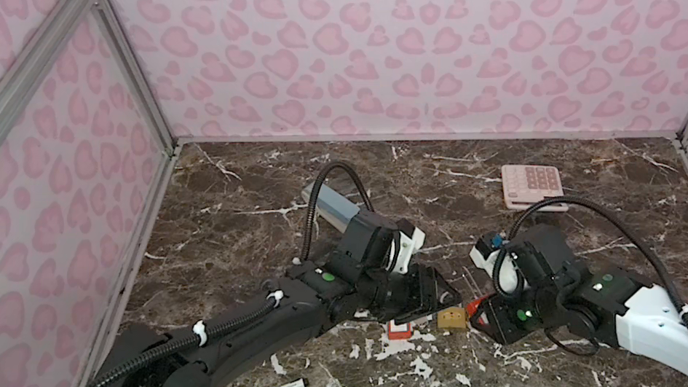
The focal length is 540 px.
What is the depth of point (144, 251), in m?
1.054
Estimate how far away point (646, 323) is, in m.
0.546
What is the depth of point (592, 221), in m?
1.089
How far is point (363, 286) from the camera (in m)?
0.709
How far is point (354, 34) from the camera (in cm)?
107.1
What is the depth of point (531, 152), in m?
1.206
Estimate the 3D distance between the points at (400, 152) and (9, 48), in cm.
71.6
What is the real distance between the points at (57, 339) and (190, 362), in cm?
58.5
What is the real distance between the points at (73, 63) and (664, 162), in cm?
117.8
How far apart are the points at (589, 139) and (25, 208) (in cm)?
107.9
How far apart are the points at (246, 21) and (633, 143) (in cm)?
86.3
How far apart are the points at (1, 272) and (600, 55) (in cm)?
110.3
